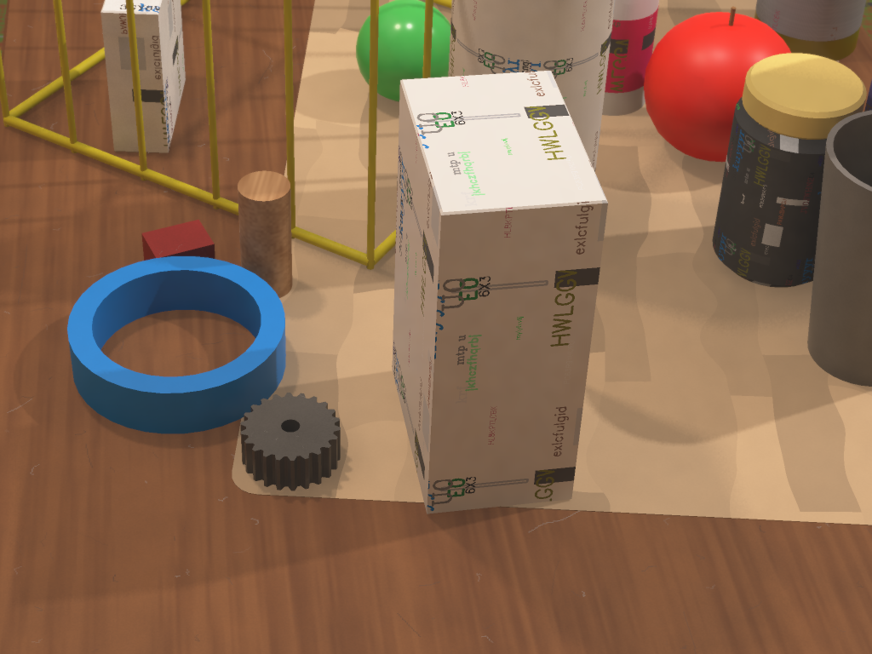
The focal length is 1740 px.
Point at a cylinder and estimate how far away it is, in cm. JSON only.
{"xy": [266, 228], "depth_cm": 81.2}
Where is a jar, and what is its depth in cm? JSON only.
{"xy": [780, 166], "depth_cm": 81.2}
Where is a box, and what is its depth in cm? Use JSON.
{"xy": [493, 287], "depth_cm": 65.9}
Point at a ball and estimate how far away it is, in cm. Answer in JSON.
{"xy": [404, 45], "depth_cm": 94.0}
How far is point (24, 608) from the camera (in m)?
0.686
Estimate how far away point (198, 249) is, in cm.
83.9
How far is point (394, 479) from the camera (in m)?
0.749
